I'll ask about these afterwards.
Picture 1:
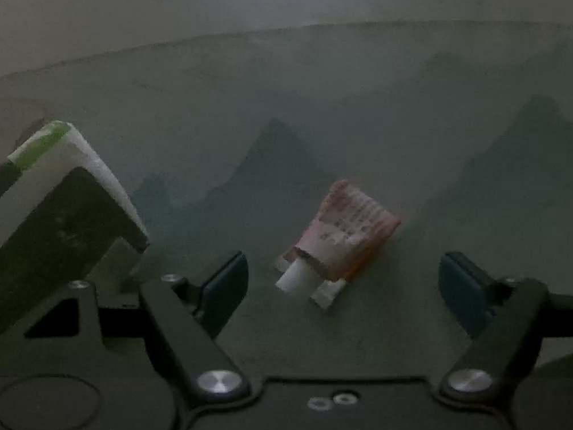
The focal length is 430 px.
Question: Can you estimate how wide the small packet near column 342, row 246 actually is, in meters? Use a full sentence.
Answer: The small packet near column 342, row 246 measures 0.025 meters across.

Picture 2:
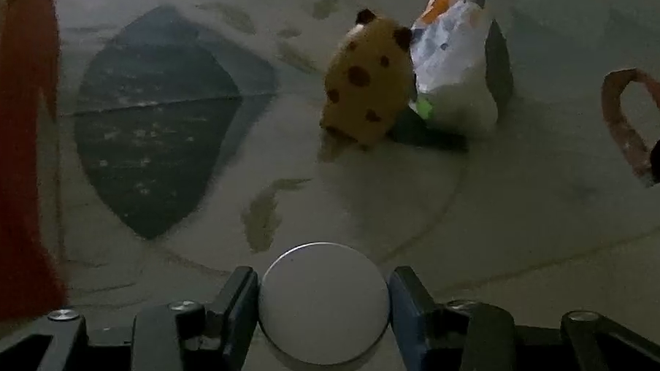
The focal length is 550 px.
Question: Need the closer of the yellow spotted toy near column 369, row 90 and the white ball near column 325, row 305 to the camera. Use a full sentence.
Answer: Of the yellow spotted toy near column 369, row 90 and the white ball near column 325, row 305, the shallower in depth is the white ball.

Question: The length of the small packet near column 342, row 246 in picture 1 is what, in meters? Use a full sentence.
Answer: The longest visible dimension of the small packet near column 342, row 246 in picture 1 is 0.043 meters.

